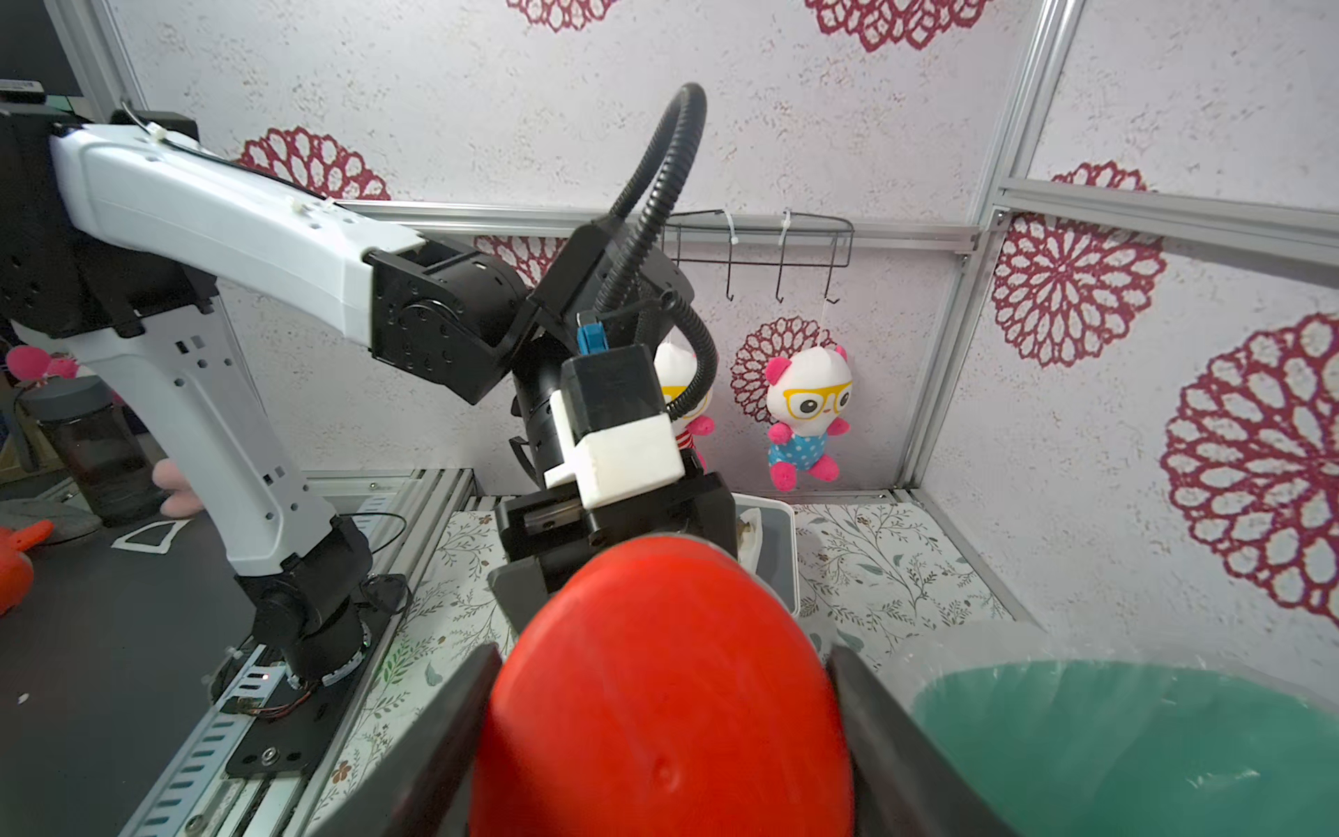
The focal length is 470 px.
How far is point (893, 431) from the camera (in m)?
0.776
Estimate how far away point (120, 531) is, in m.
0.612
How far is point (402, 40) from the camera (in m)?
0.510
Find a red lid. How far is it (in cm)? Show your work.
Position in the image: (659, 688)
Endpoints: (494, 686), (831, 686)
Span in pixels = 831 − 494 = 337 px
Physical span ≈ 5.9 cm
Distance = focal length × physical span / span in pixels = 470 × 5.9 / 337 = 8.2 cm
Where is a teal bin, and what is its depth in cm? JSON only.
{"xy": [1123, 739], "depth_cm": 21.6}
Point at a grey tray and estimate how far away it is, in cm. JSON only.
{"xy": [773, 534], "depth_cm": 57.7}
